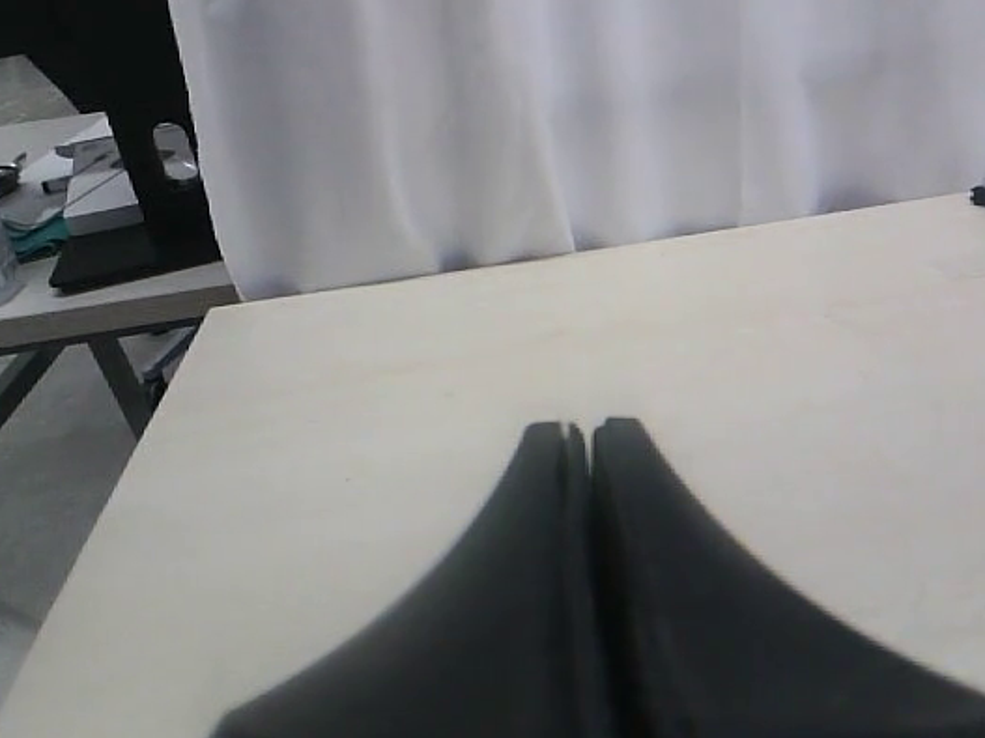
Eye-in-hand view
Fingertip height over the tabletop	204 millimetres.
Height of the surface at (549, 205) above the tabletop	45 millimetres.
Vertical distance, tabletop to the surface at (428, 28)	184 millimetres.
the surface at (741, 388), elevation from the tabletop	0 millimetres.
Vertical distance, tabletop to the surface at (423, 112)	128 millimetres.
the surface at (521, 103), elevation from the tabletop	126 millimetres.
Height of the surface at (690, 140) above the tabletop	75 millimetres.
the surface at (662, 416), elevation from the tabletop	0 millimetres.
